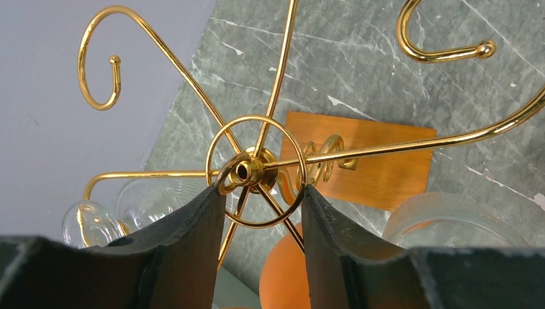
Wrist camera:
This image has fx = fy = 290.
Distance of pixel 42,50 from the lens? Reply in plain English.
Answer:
Pixel 42,50 sits about 365 mm away.
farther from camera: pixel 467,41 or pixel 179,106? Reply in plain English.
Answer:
That would be pixel 179,106.
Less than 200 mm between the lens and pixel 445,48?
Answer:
no
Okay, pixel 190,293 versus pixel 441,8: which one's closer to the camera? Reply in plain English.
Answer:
Going with pixel 190,293.
